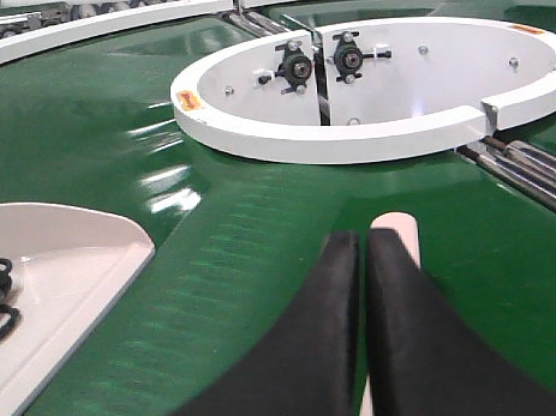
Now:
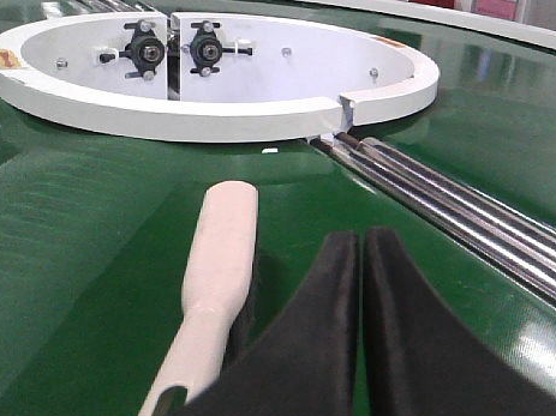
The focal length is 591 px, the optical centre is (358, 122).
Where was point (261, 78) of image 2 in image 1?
[401, 78]
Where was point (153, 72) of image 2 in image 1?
[304, 86]
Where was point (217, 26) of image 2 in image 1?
[356, 35]
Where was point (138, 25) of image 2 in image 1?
[287, 46]
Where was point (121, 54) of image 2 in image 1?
[276, 74]
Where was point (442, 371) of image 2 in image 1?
on the gripper
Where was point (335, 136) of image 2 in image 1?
[481, 140]
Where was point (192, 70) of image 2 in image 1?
[338, 78]
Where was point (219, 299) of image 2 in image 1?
hidden
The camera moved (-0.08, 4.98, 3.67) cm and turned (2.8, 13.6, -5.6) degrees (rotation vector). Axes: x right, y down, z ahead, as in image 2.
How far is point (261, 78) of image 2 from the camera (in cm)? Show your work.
Same point in image 1: (401, 78)
Lens distortion: small
Without the rotation = (401, 78) rotated by (-2.8, -13.6, 5.6) degrees = (263, 104)
Disparity in y = 104 - 78 = 26 px
Pixels from centre = 104 - 122 = -18 px
Depth = (focal length * move down - pixels from centre * move ahead) / disparity = (591 * 4.98 - (-18) * 3.67) / 26 = (2943.18 - (-66.06)) / 26 = 3009.24 / 26 = 115.7 cm
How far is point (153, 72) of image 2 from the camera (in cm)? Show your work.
Same point in image 1: (304, 86)
Lens distortion: small
Without the rotation = (304, 86) rotated by (-2.8, -13.6, 5.6) degrees = (160, 101)
Disparity in y = 101 - 72 = 29 px
Pixels from centre = 101 - 122 = -21 px
Depth = (focal length * move down - pixels from centre * move ahead) / disparity = (591 * 4.98 - (-21) * 3.67) / 29 = (2943.18 - (-77.07)) / 29 = 3020.25 / 29 = 104.1 cm
